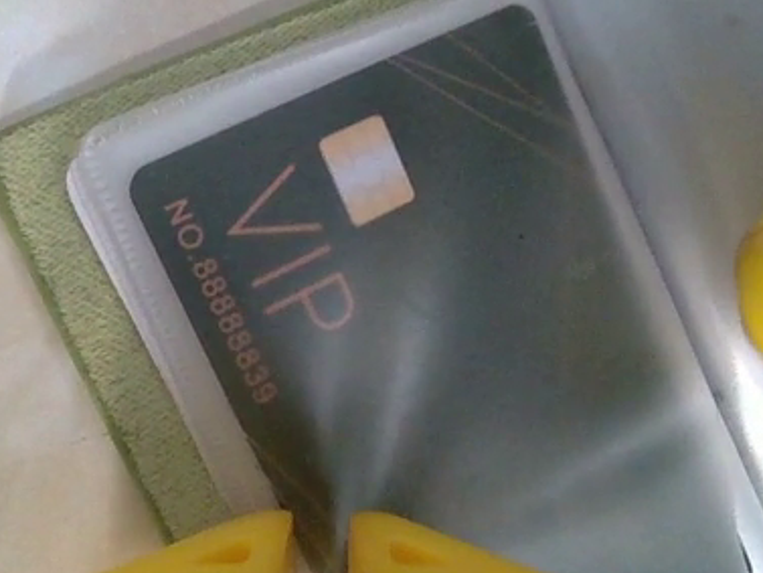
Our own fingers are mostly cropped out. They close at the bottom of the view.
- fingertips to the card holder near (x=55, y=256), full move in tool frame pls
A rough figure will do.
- left by 0.03 m / up by 0.03 m / forward by 0.01 m
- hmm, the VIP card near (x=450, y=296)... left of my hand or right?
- right
